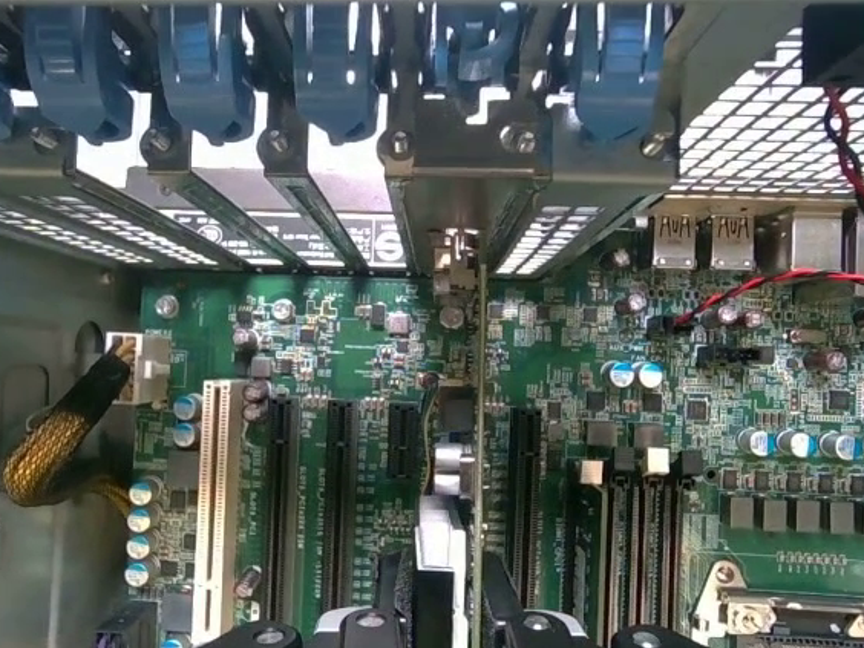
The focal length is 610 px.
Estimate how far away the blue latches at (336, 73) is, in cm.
9.0
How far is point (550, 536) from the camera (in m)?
0.204
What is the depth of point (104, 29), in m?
0.090
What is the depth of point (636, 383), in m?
0.202
